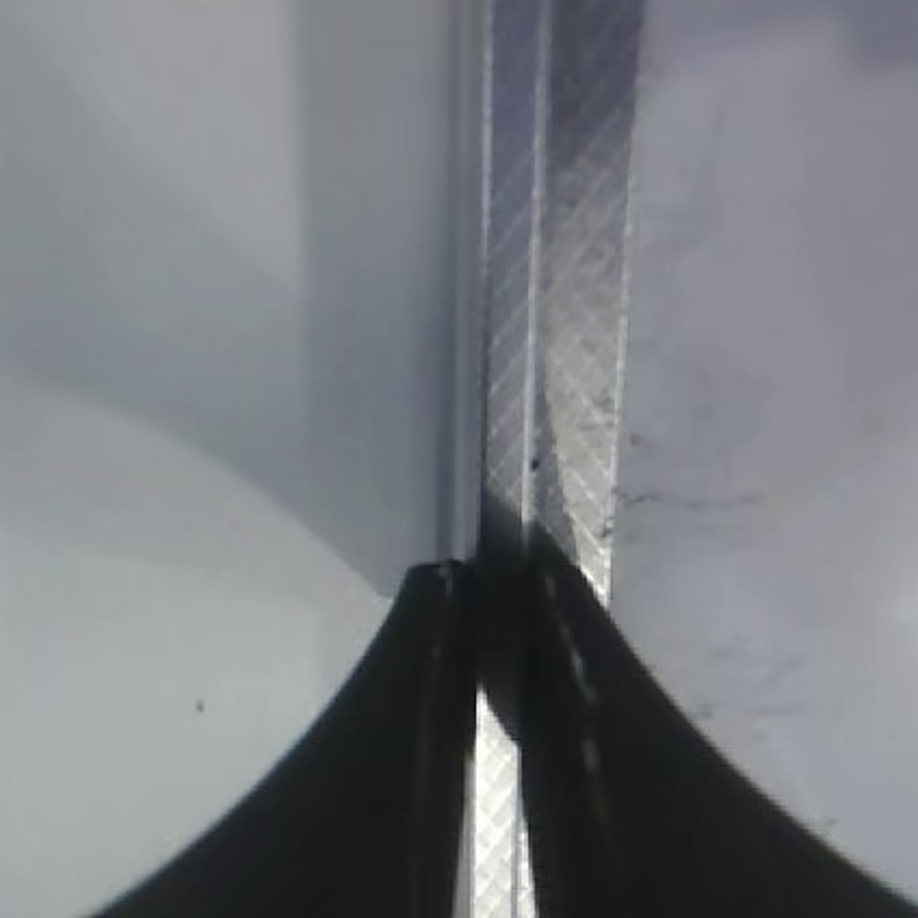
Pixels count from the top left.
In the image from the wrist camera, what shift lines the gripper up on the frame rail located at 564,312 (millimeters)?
7 mm to the right / 38 mm up
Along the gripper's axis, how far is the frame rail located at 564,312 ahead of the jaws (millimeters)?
~17 mm
